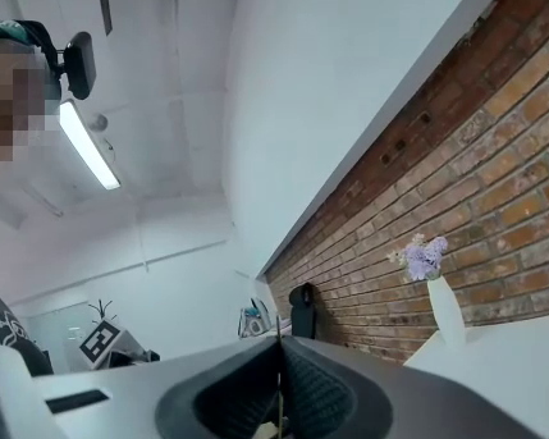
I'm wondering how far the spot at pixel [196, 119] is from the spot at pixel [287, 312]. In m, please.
Around 2.52 meters

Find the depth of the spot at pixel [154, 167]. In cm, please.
Around 245 centimeters

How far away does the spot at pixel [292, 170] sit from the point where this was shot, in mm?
Around 1005 millimeters

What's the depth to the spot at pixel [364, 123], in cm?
Around 54 centimeters

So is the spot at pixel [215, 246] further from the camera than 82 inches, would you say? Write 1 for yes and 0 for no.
1

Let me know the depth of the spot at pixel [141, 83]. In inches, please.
Around 58 inches

